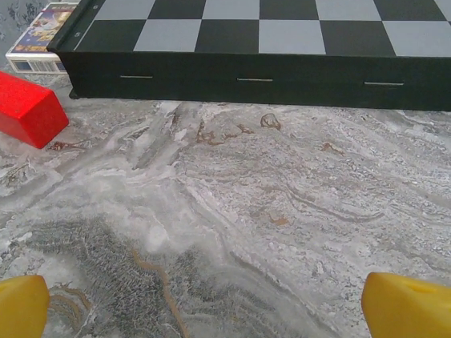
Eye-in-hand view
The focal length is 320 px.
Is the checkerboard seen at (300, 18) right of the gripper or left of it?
Right.
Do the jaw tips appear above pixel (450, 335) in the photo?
Yes.
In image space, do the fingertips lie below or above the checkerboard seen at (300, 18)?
Below.
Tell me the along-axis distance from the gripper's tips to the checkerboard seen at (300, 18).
About 0.170 meters.
